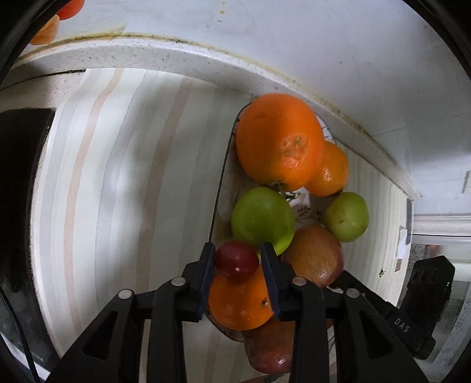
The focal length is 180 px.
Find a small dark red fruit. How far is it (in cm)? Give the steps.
Position in the image: (237, 260)
Edge pixels: (232, 277), (242, 243)
Apparent span = √((242 − 232)² + (277 − 243)²) = 35 px
Actual span ≈ 2.4 cm
Distance = focal length × actual span ÷ apparent span = 180 × 2.4 ÷ 35 = 12.3 cm
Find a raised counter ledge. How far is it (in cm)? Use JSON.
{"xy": [205, 63], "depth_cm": 14.1}
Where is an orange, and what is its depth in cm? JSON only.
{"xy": [240, 303], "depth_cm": 11.7}
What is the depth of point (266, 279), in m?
0.095
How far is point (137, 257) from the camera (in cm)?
14.1
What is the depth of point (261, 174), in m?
0.129
